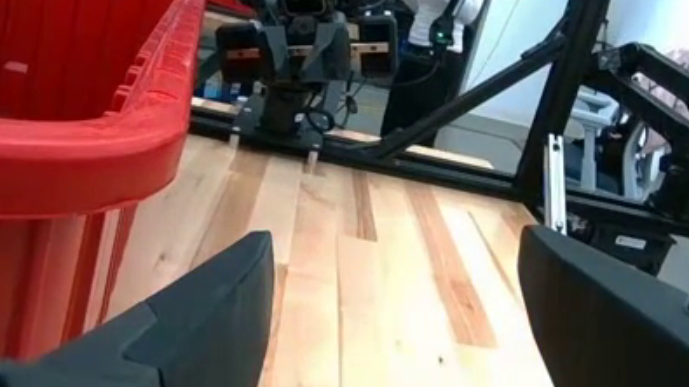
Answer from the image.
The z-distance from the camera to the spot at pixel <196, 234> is 52.1 cm.
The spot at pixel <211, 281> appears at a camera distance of 8.2 cm.
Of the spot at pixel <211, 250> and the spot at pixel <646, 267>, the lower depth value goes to the spot at pixel <211, 250>.
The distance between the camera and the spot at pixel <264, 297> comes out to 9.8 cm.
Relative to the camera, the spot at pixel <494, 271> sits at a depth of 59.7 cm.
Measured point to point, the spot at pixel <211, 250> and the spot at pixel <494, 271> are 29.1 cm apart.
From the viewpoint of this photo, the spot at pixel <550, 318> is 9.4 cm away.
